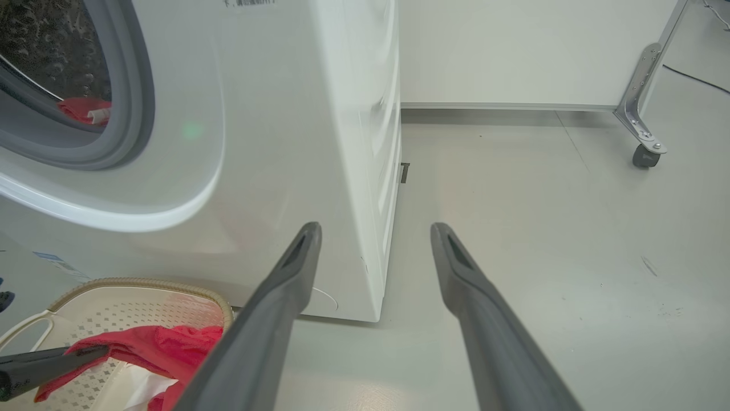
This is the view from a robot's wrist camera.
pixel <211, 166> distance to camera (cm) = 25.4
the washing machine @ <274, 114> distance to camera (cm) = 19.1
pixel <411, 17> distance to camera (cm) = 63.8
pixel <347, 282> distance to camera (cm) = 34.9
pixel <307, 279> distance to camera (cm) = 8.9
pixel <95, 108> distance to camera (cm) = 31.6
